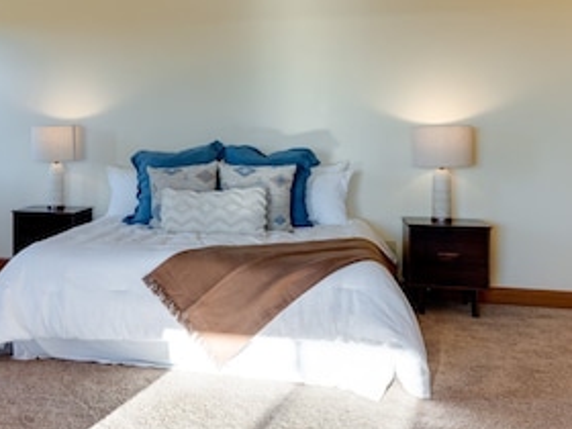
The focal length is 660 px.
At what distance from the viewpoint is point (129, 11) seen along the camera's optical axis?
4.82 metres

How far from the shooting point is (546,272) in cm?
490

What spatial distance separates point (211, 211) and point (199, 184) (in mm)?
383

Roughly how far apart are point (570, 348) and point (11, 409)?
2884 millimetres

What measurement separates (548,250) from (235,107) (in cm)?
227

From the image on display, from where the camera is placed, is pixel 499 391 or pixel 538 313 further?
pixel 538 313

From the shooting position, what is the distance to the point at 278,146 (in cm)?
486

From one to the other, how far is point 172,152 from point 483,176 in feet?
7.02

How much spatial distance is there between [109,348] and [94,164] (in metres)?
2.18

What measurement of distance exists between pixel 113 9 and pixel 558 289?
367 cm

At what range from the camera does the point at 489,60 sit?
187 inches

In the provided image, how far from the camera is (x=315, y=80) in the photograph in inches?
189

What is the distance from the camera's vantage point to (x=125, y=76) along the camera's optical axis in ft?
16.0

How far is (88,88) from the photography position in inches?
193

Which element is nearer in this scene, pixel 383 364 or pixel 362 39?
pixel 383 364

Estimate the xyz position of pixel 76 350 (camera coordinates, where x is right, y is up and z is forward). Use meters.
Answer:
(-1.03, -0.67, 3.19)

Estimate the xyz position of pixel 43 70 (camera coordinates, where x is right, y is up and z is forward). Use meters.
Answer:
(-1.91, 1.14, 4.90)

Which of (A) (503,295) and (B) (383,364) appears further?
(A) (503,295)

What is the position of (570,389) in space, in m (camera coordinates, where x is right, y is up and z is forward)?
(1.20, -0.74, 3.33)

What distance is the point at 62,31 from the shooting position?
15.9ft

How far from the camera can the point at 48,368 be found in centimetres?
308

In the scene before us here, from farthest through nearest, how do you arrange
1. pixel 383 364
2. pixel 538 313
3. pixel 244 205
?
1. pixel 538 313
2. pixel 244 205
3. pixel 383 364

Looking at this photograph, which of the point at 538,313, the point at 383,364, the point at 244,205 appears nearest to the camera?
the point at 383,364
